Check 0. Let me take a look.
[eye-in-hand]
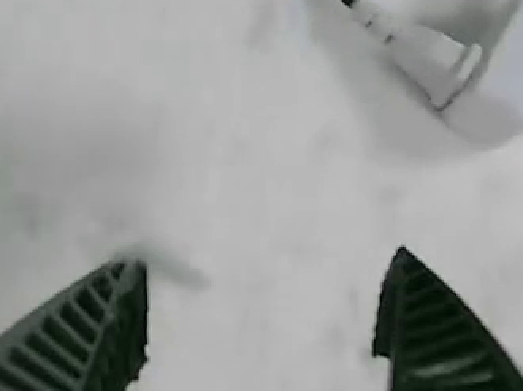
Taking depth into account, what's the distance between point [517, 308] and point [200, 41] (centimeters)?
roughly 11.0 centimeters
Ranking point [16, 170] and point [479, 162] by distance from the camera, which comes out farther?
point [479, 162]
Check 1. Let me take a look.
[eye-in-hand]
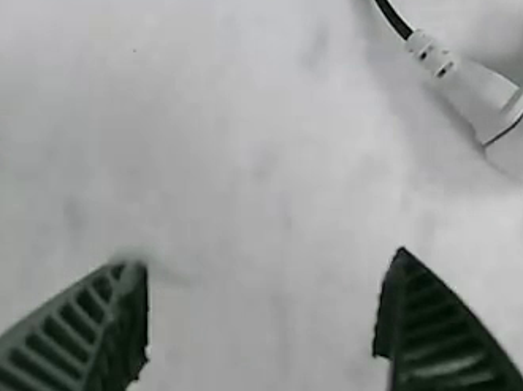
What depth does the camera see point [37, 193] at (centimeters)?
roughly 16.9 centimeters
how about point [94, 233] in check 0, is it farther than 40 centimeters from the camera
no
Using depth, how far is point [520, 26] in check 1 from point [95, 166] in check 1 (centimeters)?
roughly 13.3 centimeters
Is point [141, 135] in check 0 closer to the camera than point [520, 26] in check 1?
yes
